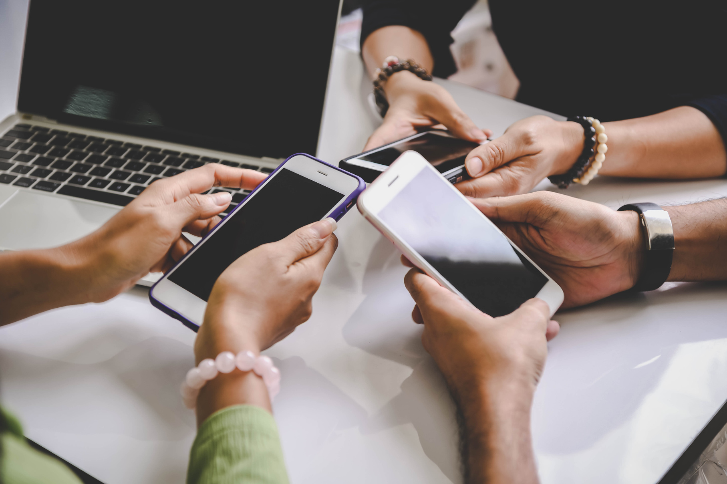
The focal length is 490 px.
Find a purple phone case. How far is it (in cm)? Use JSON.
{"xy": [333, 215], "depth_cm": 35.0}
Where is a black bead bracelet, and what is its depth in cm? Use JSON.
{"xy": [581, 158], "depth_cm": 45.4}
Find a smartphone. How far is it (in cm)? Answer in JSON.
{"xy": [255, 229], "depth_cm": 34.6}
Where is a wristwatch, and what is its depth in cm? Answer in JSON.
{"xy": [654, 245], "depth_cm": 36.3}
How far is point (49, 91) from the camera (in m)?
0.452
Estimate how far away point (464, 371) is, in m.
0.293
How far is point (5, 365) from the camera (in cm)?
30.3
